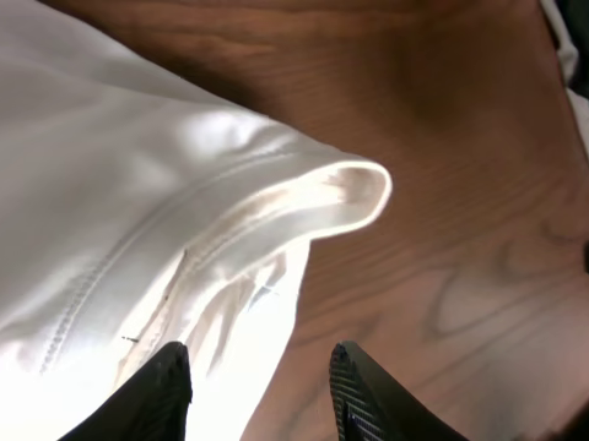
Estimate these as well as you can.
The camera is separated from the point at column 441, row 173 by 30.8 cm.
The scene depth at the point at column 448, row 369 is 31.1 cm.
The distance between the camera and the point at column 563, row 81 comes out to 40.4 cm.
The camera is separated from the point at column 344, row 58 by 25.8 cm.
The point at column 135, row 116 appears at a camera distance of 17.5 cm.
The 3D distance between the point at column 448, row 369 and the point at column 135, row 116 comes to 28.2 cm.
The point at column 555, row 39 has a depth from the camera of 39.2 cm.
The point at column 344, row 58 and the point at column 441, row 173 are 11.5 cm apart.
